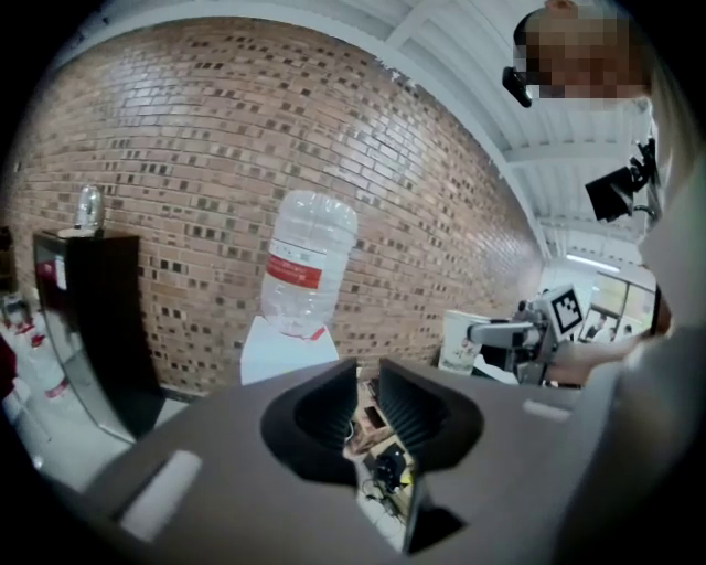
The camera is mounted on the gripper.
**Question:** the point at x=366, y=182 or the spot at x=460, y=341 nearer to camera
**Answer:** spot at x=460, y=341

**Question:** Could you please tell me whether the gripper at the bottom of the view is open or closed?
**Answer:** It is open.

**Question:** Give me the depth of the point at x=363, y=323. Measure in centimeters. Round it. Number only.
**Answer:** 100

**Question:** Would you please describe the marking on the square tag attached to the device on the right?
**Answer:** It has a black-and-white blocky pattern, like a fiducial marker.

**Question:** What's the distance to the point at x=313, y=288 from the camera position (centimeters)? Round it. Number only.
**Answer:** 43

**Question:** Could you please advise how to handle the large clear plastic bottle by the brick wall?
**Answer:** Grip it gently and keep it steady.

